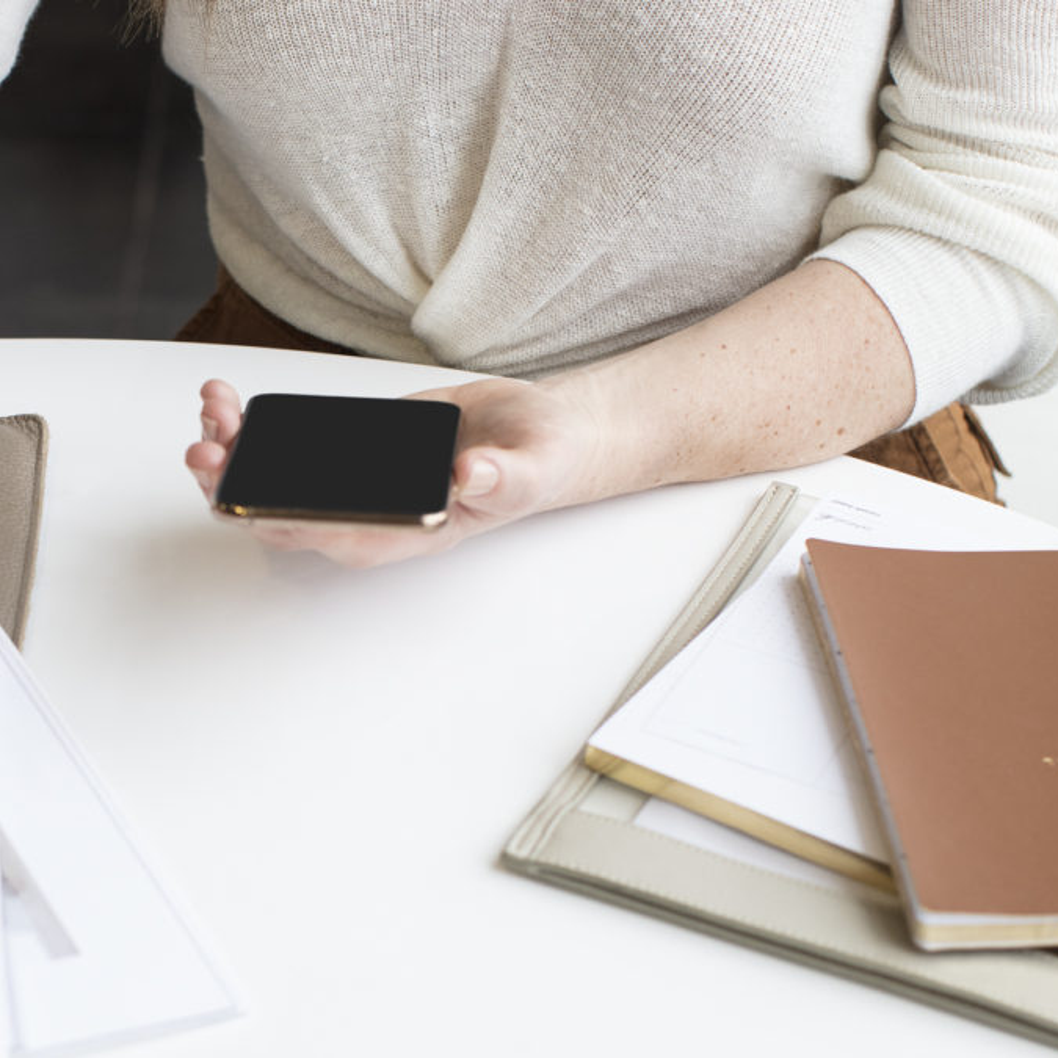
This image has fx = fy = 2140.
Is it the paper sheet located at x=46, y=807 or the point at x=715, y=524 that's closer to the camera?
Answer: paper sheet located at x=46, y=807
Is it the black smartphone or the point at x=865, y=325 that's closer to the camera?
Answer: black smartphone
Quick check: how far is the paper sheet located at x=46, y=807 from the black smartphone located at x=342, y=461? (in mm) A rough figure will do. Digits only.
Answer: 148
Measure the straight-line distance from the point at x=966, y=359 to the point at x=715, y=524. (in mm) A rough figure will do. Digits only.
Answer: 140
